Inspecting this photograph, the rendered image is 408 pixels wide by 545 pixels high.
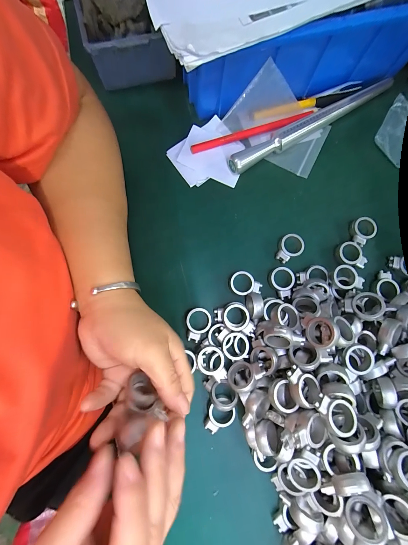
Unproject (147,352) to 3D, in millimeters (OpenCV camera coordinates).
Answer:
(-40, 57, 166)

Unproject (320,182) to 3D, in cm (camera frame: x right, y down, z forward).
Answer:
(14.0, -10.8, 28.0)

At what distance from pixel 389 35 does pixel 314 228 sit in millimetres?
203

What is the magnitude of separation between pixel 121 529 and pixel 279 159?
0.338 metres

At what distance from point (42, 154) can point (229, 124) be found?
0.200 meters

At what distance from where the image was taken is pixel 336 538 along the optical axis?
18.8 cm

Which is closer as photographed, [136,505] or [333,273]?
[136,505]

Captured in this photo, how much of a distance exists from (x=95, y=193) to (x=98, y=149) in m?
0.044

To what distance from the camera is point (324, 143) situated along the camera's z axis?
28.5 centimetres

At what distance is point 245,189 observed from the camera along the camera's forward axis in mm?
271

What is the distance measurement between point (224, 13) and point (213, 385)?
33.5cm

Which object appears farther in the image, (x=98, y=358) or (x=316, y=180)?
(x=316, y=180)

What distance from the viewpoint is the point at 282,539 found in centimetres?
20.9

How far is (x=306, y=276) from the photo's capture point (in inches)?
9.84

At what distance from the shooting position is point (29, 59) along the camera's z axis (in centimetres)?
14.5

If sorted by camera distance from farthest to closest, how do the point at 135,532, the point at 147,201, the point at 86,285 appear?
the point at 147,201 → the point at 86,285 → the point at 135,532

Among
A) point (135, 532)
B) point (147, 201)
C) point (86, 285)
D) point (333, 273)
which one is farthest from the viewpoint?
point (147, 201)

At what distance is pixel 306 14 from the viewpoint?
0.654ft

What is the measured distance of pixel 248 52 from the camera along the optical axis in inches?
8.15

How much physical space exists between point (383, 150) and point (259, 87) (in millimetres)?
167

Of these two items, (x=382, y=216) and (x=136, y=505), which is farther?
(x=382, y=216)

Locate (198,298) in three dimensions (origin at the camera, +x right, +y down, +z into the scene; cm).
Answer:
(-0.6, 2.8, 24.7)

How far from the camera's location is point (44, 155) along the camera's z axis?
17.2 cm
